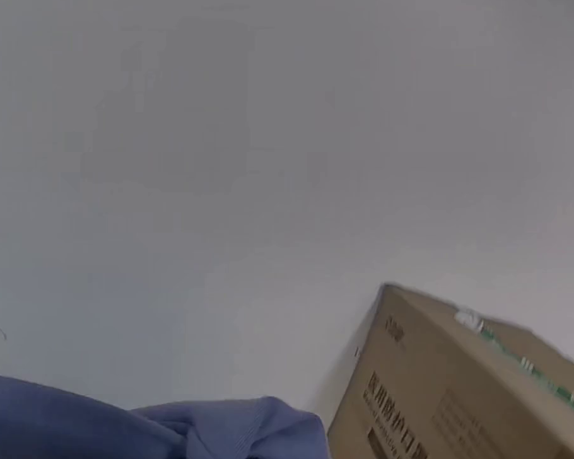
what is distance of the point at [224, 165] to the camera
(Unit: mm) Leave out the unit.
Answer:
748
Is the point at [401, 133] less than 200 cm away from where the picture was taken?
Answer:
yes
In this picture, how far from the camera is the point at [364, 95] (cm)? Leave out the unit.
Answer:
78.0
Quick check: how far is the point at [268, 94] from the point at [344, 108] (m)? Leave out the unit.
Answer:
0.165
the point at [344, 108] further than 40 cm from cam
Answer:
yes
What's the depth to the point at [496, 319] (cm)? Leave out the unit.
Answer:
93.0
